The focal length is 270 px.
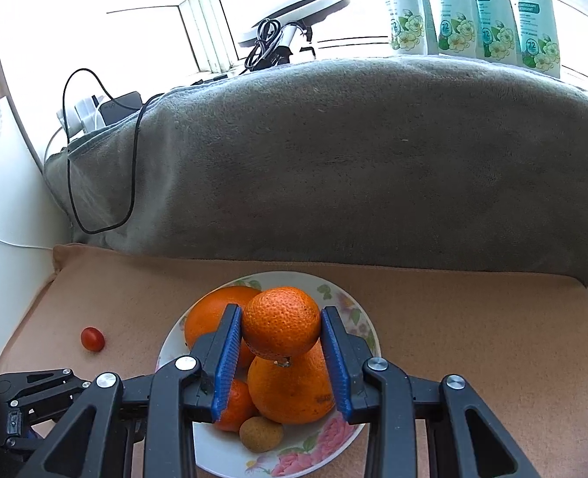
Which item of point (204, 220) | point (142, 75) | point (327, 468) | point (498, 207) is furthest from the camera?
point (142, 75)

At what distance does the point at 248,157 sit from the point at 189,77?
853 mm

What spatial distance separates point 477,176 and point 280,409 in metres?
0.192

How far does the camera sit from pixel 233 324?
10.0cm

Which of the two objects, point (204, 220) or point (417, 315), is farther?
point (204, 220)

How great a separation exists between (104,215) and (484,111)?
0.428 metres

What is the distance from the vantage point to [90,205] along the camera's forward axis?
319 mm

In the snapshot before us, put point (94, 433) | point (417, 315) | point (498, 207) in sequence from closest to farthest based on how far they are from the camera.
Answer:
point (94, 433), point (498, 207), point (417, 315)

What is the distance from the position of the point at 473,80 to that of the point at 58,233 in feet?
2.126

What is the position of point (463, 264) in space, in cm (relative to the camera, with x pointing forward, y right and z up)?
(20.8, 15.5, -2.2)

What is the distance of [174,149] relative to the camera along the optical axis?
200 mm

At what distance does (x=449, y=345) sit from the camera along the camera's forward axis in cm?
17.5

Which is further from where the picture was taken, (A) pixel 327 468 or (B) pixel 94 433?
(A) pixel 327 468

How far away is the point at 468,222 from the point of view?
0.578ft

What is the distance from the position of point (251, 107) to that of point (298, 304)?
0.434 ft

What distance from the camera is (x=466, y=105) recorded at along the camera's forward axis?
0.122 metres

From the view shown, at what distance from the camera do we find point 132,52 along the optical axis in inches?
20.99

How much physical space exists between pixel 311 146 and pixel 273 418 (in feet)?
0.575

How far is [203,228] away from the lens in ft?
0.801

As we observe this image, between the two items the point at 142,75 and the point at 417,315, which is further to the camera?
the point at 142,75

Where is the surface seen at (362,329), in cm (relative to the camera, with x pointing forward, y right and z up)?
(18.3, 5.1, -6.5)

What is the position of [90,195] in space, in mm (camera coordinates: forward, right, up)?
(284, -275, 62)

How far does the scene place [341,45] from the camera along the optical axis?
0.715m
